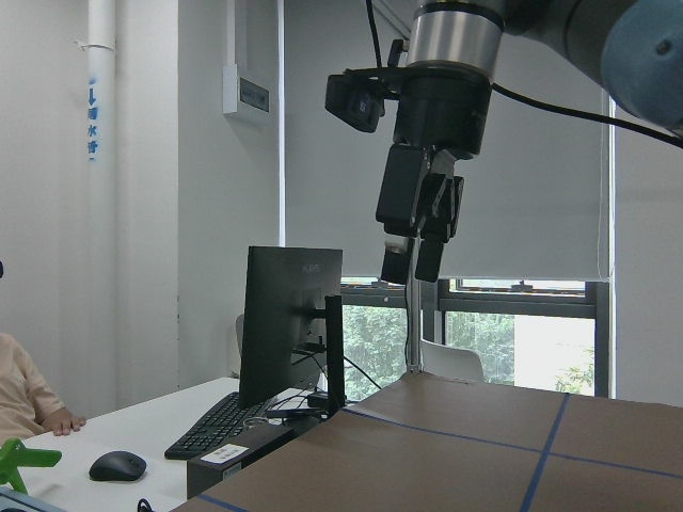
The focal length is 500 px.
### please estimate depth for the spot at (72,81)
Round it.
2.4m

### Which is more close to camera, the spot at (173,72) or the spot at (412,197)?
the spot at (412,197)

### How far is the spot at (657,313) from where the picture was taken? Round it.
2.1m

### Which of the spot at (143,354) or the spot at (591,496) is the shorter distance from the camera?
the spot at (591,496)

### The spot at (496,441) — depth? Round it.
0.9m

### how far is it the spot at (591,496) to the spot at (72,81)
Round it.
2.7m

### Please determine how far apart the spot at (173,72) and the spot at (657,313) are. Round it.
2.4m

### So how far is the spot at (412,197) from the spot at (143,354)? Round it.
2.2m

